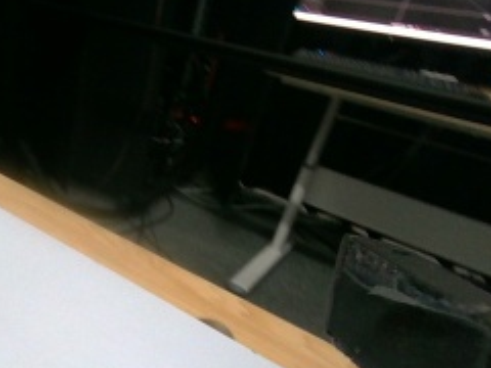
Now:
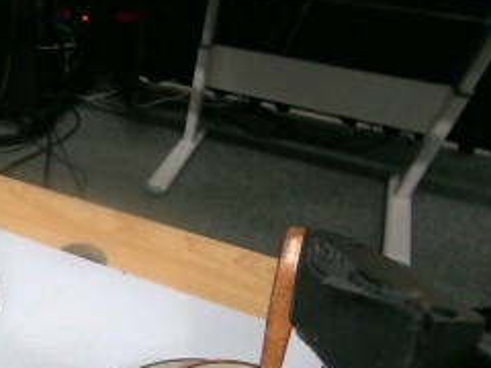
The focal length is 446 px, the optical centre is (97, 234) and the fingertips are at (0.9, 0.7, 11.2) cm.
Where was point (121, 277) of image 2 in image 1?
[252, 355]
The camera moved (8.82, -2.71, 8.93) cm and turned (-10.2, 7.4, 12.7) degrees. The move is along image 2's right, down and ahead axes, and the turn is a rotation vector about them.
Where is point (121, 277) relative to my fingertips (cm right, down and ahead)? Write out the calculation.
Match in image 1: (252, 355)
Lens distortion: small
With the camera's turn undone = (252, 355) rotated by (10.2, -7.4, -12.7) degrees = (200, 242)
Shift in x = 200 - 121 = 79 px
Pixels from centre = 200 - 97 = 103 px
Depth = (focal length * move right - pixels from centre * move ahead) / shift = (446 * 8.82 - 103 * 8.93) / 79 = (3933.72 - 919.79) / 79 = 3013.93 / 79 = 38.2 cm
Right of the camera = (x - centre x) * depth / focal length = (121 - 97) * 38.2 / 446 = 2.1 cm
Down from the camera = (y - centre y) * depth / focal length = (277 - 234) * 38.2 / 446 = 3.7 cm
From the fingertips = (right, down, depth) - fingertips = (2.1, 3.7, 38.2) - (0.9, 0.7, 11.2) = (1.2, 3.0, 27.0) cm
Between the fingers? no
